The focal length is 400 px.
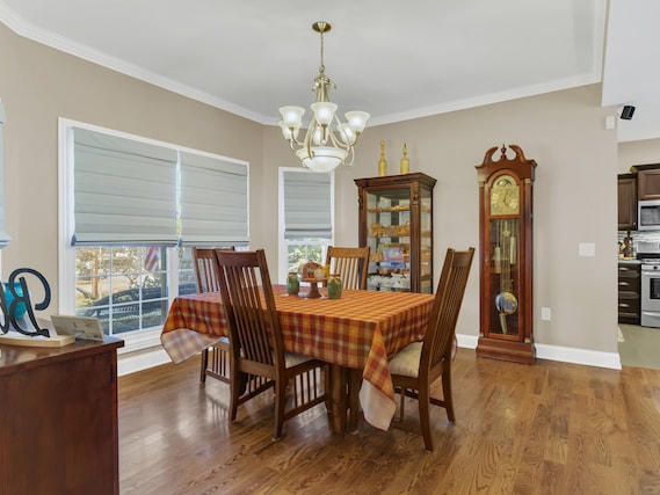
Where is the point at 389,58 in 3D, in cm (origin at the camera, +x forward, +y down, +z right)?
(318, -152, 48)

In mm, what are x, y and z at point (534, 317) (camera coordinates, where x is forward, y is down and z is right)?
(3759, 669, 1965)

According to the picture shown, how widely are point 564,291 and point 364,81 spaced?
8.76 feet

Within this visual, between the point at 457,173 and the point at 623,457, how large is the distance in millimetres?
2845

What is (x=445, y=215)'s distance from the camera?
421 centimetres

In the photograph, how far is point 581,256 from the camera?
3.53 m

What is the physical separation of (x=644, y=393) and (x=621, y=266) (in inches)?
115

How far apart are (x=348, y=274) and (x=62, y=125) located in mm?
2451

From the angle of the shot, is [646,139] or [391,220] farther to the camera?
[646,139]

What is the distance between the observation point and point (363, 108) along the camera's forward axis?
14.1 ft

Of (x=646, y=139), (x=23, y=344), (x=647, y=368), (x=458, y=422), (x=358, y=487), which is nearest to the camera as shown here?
(x=23, y=344)

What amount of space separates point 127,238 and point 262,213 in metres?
1.63

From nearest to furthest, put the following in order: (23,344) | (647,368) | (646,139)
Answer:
(23,344), (647,368), (646,139)

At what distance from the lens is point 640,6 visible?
1979mm

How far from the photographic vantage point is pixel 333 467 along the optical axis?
6.49 feet

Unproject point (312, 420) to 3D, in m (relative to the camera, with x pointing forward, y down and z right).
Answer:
(2.48, 1.07, -0.11)

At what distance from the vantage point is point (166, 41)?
2.98m

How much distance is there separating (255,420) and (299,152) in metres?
1.75

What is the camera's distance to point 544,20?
2.61 m

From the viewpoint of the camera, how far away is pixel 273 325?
84.2 inches

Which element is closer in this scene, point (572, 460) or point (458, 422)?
point (572, 460)

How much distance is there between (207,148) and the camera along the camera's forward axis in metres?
4.09

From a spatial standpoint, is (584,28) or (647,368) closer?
(584,28)
